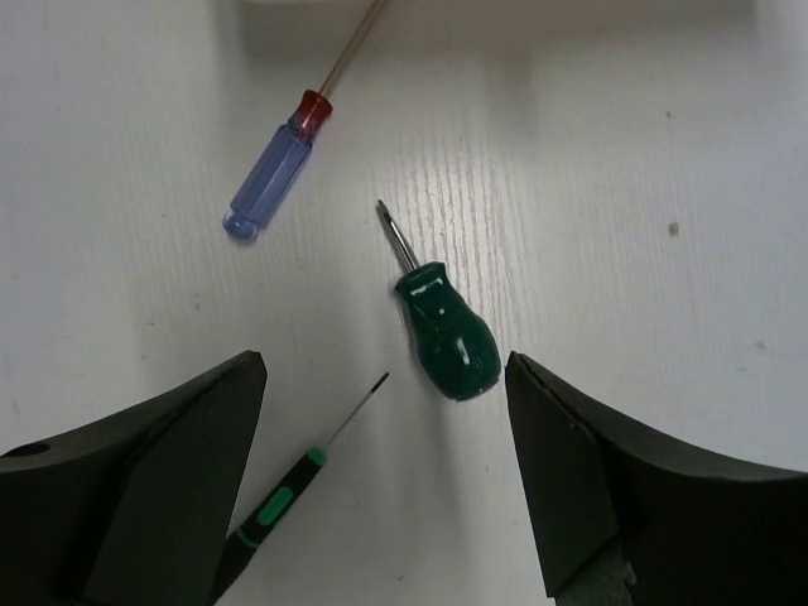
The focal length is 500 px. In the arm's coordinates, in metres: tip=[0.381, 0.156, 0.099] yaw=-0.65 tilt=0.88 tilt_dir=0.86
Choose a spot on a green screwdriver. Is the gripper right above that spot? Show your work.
Green screwdriver: pixel (456, 346)
Where the gripper would land: (378, 343)
Offset right in the picture ≈ 0.033 m
Offset up in the picture ≈ 0.001 m
Picture right, in the arm's axes = (cos(yaw), sin(yaw)) = (cos(-0.65), sin(-0.65)) = (0.796, -0.605)
Picture up, in the arm's axes = (-sin(yaw), cos(yaw)) = (0.605, 0.796)
Move = offset right · picture right + offset up · picture up = 0.033 · (0.796, -0.605) + 0.001 · (0.605, 0.796) = (0.027, -0.019) m
New position = tip + move = (0.381, 0.156) + (0.027, -0.019) = (0.408, 0.137) m
Distance to move = √(0.027² + (-0.019)²) = 0.033 m
Lined up (within 0.02 m)? 0.033 ≥ 0.02, so no
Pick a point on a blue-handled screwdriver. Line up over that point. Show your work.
Blue-handled screwdriver: pixel (259, 196)
Where the gripper would land: (378, 343)
Offset right in the picture ≈ -0.052 m
Offset up in the picture ≈ 0.066 m
Picture right, in the arm's axes = (cos(yaw), sin(yaw)) = (cos(-0.65), sin(-0.65)) = (0.796, -0.605)
Picture up, in the arm's axes = (-sin(yaw), cos(yaw)) = (0.605, 0.796)
Move = offset right · picture right + offset up · picture up = -0.052 · (0.796, -0.605) + 0.066 · (0.605, 0.796) = (-0.001, 0.084) m
New position = tip + move = (0.381, 0.156) + (-0.001, 0.084) = (0.380, 0.240) m
Distance to move = √((-0.001)² + 0.084²) = 0.084 m
Lined up to begin with (within 0.02 m)? 0.084 ≥ 0.02, so no
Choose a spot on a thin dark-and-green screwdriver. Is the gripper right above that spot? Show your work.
Thin dark-and-green screwdriver: pixel (245, 539)
Where the gripper would land: (378, 343)
Offset right in the picture ≈ -0.059 m
Offset up in the picture ≈ -0.090 m
Picture right, in the arm's axes = (cos(yaw), sin(yaw)) = (cos(-0.65), sin(-0.65)) = (0.796, -0.605)
Picture up, in the arm's axes = (-sin(yaw), cos(yaw)) = (0.605, 0.796)
Move = offset right · picture right + offset up · picture up = -0.059 · (0.796, -0.605) + (-0.090) · (0.605, 0.796) = (-0.101, -0.036) m
New position = tip + move = (0.381, 0.156) + (-0.101, -0.036) = (0.280, 0.120) m
Distance to move = √((-0.101)² + (-0.036)²) = 0.107 m
Lined up (within 0.02 m)? 0.107 ≥ 0.02, so no
